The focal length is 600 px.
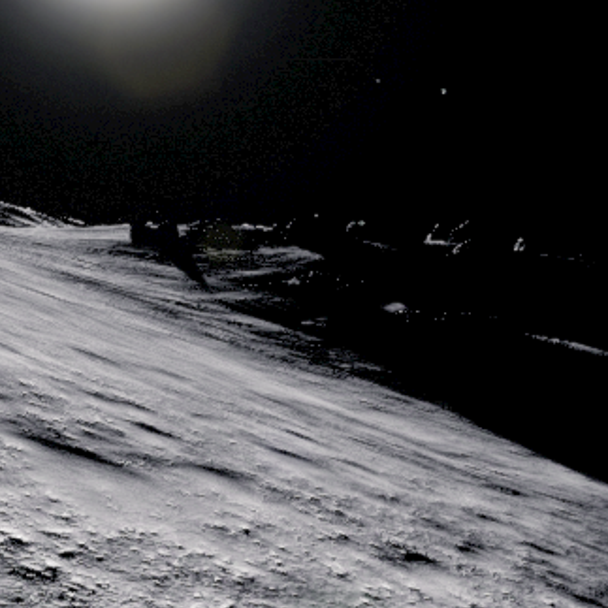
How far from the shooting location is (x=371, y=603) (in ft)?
14.4

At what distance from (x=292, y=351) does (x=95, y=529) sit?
2134 cm

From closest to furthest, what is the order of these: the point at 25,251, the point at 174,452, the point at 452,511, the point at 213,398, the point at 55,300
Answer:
the point at 174,452 → the point at 452,511 → the point at 213,398 → the point at 55,300 → the point at 25,251

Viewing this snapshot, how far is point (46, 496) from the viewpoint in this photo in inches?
155

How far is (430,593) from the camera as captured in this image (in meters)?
5.14

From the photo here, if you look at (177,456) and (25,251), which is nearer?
(177,456)

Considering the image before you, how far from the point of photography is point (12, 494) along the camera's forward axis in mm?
3754

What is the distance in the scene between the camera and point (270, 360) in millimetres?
21160

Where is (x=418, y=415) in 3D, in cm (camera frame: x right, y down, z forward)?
(363, 370, 1980)

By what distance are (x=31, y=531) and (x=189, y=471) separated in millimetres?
2641

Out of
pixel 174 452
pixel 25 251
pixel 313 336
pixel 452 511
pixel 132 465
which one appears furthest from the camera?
pixel 25 251

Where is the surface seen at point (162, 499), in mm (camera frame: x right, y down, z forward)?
(-1176, 1634, 4798)

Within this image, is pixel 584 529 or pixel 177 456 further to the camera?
pixel 584 529

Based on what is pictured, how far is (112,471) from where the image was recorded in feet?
16.4

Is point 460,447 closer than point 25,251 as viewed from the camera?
Yes

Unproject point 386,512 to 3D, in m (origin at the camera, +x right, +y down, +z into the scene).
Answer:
(1.00, 2.64, 7.50)

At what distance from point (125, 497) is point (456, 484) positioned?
884 centimetres

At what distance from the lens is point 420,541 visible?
22.3 ft

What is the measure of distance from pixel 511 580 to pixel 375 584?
252 cm

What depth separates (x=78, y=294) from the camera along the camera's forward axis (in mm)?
21649

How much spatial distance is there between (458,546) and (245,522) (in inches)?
130

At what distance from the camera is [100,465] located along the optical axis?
16.5 ft

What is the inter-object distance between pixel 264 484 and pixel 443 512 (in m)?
3.43
